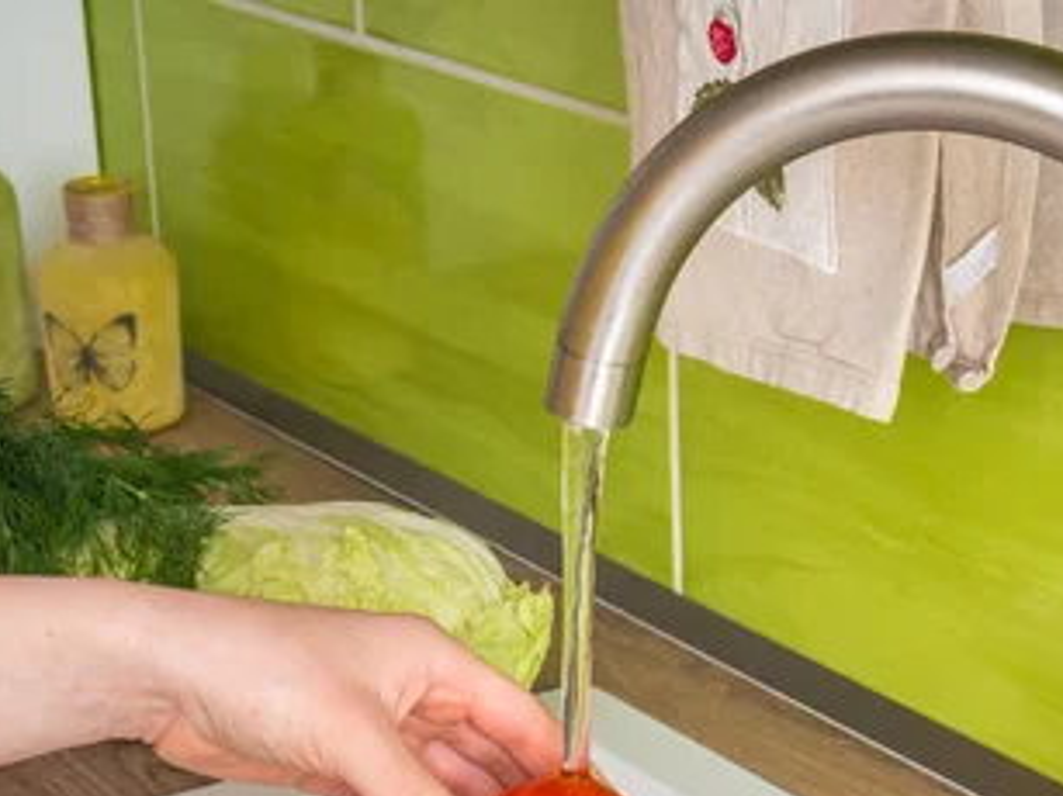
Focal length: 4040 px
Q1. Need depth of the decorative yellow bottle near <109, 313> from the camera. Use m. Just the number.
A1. 1.99

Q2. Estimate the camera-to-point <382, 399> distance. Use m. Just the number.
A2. 1.92

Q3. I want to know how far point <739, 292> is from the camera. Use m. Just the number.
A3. 1.52

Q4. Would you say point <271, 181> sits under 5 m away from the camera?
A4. Yes

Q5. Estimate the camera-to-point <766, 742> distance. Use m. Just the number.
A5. 1.65

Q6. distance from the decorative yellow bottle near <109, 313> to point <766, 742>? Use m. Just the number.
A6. 0.50

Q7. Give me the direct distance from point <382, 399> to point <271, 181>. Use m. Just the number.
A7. 0.14

